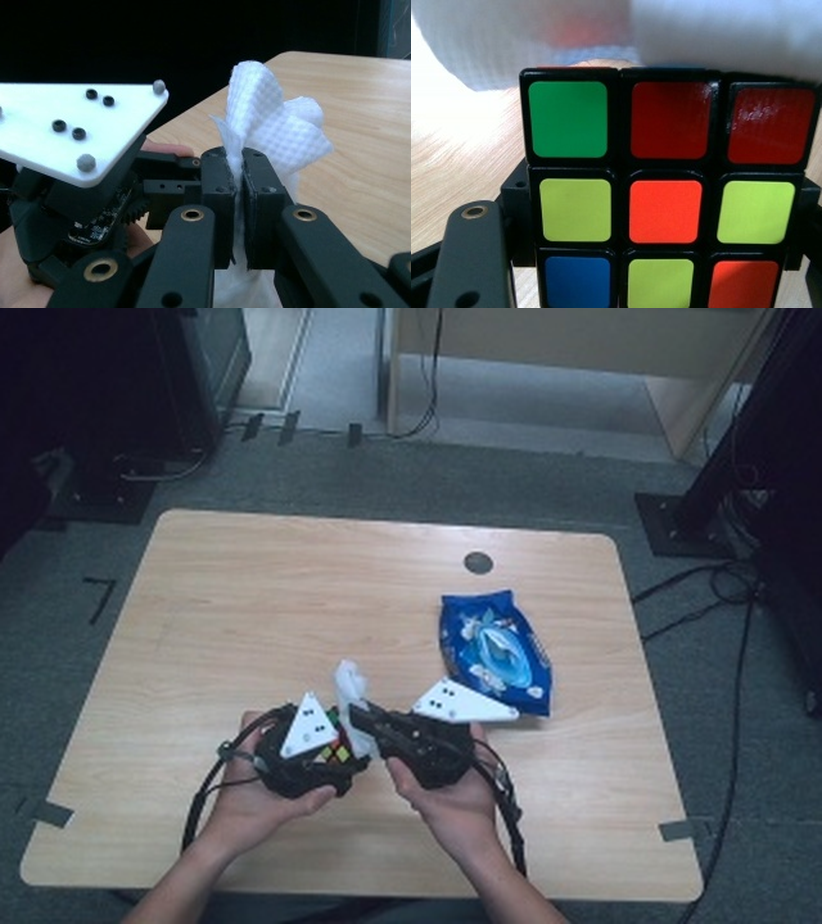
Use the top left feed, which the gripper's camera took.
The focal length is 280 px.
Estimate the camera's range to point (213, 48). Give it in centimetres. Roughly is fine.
In camera coordinates, point (213, 48) has a depth of 111 cm.
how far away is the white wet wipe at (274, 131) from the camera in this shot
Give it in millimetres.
The distance between the lens and the white wet wipe at (274, 131) is 119 mm.
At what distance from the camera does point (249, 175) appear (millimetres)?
Point (249, 175) appears at a camera distance of 84 mm.
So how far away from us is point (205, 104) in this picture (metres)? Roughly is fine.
The distance between the lens and point (205, 104) is 0.53 m.
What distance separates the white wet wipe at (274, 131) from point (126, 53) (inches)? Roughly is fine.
A straight line from the white wet wipe at (274, 131) to point (126, 53) would be 35 in long.
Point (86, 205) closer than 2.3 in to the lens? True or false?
False
